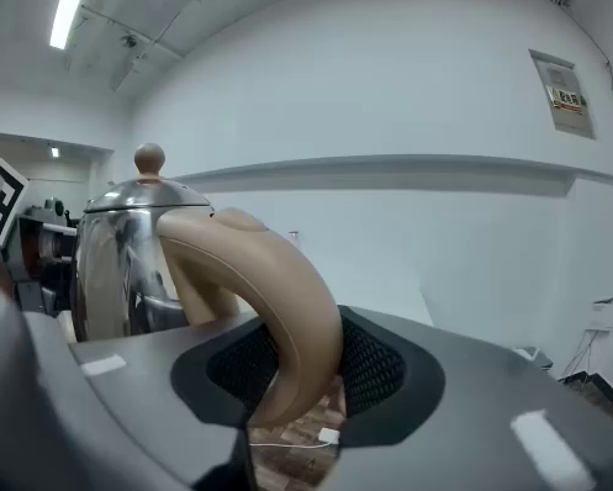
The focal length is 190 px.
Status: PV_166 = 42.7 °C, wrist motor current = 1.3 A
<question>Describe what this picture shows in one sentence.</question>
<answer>A gripper with dark textured pads is around the tan curved handle of a shiny metal kettle, in a white-walled room with a wood-patterned floor.</answer>
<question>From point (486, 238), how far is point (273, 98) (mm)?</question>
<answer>1539</answer>
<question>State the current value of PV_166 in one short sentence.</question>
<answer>PV_166 is 42.7 °C.</answer>
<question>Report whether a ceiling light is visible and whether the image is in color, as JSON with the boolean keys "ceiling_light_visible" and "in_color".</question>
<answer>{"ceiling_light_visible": true, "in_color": true}</answer>
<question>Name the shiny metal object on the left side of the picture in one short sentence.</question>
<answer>It is a metal kettle with a round knob on its lid.</answer>
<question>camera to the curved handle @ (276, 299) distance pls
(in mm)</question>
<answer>83</answer>
